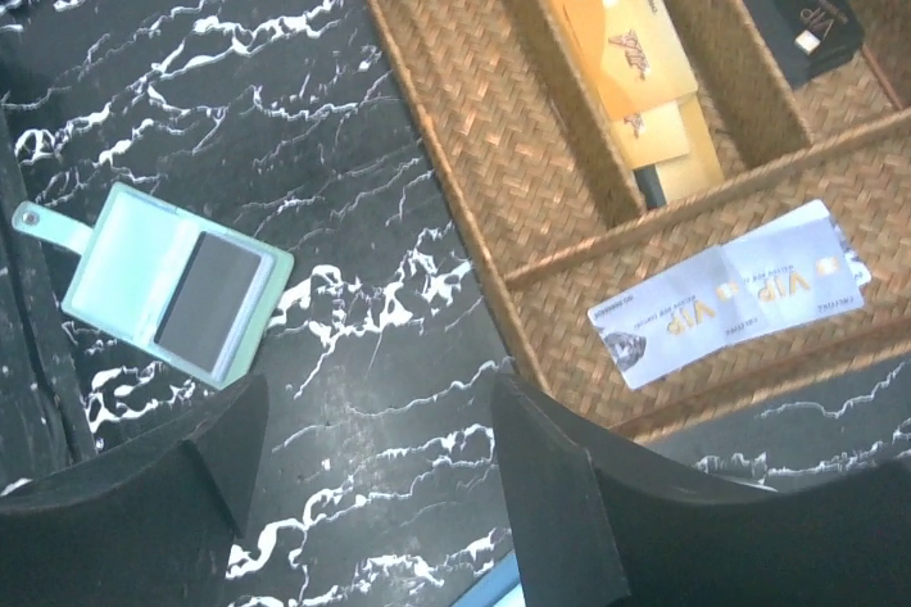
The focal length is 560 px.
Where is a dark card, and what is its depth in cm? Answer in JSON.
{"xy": [806, 26], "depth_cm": 31.9}
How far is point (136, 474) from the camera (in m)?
0.079
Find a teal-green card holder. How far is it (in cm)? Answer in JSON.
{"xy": [167, 281], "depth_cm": 39.1}
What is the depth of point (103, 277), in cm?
40.4
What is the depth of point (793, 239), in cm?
31.7
